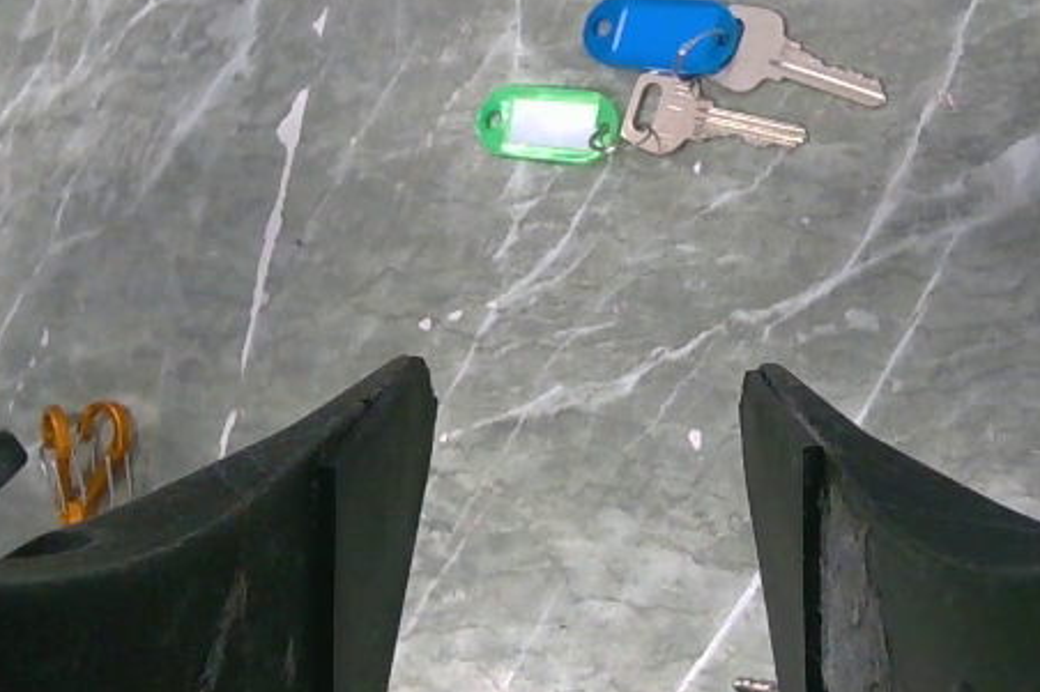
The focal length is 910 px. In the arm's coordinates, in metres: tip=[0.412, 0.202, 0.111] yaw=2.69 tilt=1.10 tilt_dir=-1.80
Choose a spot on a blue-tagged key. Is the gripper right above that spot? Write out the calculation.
Blue-tagged key: pixel (686, 35)
Where the gripper would land: (756, 393)
Gap right in the image ≈ -0.017 m
Gap up in the image ≈ 0.101 m
Image right, in the arm's axes = (cos(yaw), sin(yaw)) = (cos(2.69), sin(2.69)) = (-0.900, 0.436)
Image up, in the arm's axes = (-sin(yaw), cos(yaw)) = (-0.436, -0.900)
Move = gap right × image right + gap up × image up = -0.017 × (-0.900, 0.436) + 0.101 × (-0.436, -0.900) = (-0.029, -0.098) m
Target = tip + move = (0.412, 0.202) + (-0.029, -0.098) = (0.383, 0.104) m
Distance to move = √((-0.029)² + (-0.098)²) = 0.102 m
Lined up (within 0.02 m)? 0.102 ≥ 0.02, so no
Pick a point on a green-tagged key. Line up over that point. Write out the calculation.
Green-tagged key: pixel (553, 125)
Where the gripper would land: (756, 393)
Gap right in the image ≈ -0.059 m
Gap up in the image ≈ 0.080 m
Image right, in the arm's axes = (cos(yaw), sin(yaw)) = (cos(2.69), sin(2.69)) = (-0.900, 0.436)
Image up, in the arm's axes = (-sin(yaw), cos(yaw)) = (-0.436, -0.900)
Move = gap right × image right + gap up × image up = -0.059 × (-0.900, 0.436) + 0.080 × (-0.436, -0.900) = (0.018, -0.098) m
Target = tip + move = (0.412, 0.202) + (0.018, -0.098) = (0.430, 0.104) m
Distance to move = √(0.018² + (-0.098)²) = 0.100 m
Lined up to begin with (within 0.02 m)? 0.100 ≥ 0.02, so no
